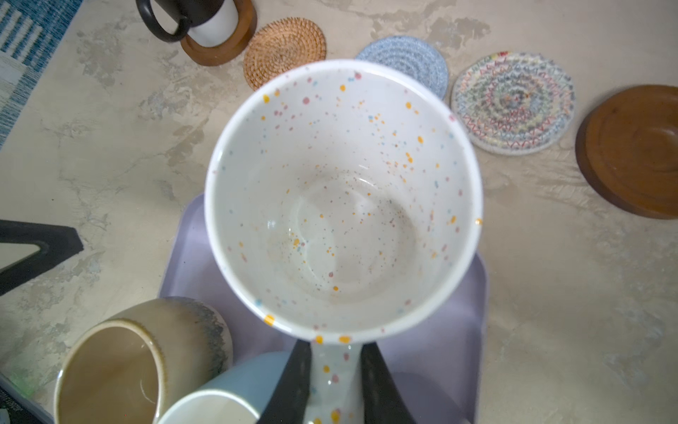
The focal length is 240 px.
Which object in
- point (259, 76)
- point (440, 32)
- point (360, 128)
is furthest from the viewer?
point (259, 76)

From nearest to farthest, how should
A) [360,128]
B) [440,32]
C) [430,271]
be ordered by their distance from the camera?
[430,271] < [360,128] < [440,32]

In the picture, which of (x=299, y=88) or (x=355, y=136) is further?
(x=355, y=136)

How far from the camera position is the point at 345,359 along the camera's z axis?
0.244 ft

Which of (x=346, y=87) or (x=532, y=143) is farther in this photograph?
(x=532, y=143)

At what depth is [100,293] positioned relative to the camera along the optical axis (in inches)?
10.96

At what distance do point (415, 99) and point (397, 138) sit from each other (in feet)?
0.065

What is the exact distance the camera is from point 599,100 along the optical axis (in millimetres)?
222

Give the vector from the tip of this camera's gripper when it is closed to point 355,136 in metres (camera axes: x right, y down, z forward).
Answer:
(0.010, -0.082, 0.017)

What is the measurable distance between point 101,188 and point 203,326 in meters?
0.260

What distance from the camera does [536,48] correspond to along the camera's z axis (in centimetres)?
24.2

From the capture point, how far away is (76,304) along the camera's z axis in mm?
282

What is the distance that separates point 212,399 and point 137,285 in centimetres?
21.1

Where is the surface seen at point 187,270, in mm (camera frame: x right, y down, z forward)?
(-161, 63, 260)

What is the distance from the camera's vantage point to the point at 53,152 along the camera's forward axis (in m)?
0.342

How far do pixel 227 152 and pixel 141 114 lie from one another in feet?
1.137

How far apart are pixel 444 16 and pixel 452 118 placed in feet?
0.896

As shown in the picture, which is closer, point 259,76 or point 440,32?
point 440,32

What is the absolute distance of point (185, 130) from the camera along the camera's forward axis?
30.5 centimetres

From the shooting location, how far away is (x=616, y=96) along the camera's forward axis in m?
0.211

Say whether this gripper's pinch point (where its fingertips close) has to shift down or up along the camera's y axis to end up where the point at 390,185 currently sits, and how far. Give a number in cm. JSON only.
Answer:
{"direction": "up", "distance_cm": 6.2}

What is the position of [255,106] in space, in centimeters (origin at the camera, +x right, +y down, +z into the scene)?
(-2.9, -3.4, 8.6)

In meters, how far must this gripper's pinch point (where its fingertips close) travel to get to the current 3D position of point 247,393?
0.075

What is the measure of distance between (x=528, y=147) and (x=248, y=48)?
0.334 metres

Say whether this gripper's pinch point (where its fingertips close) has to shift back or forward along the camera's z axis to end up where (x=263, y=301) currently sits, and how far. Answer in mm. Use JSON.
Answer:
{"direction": "back", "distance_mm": 23}

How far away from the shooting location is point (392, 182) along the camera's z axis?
120 mm

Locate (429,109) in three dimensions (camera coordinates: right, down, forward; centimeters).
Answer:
(3.3, -3.2, 8.3)
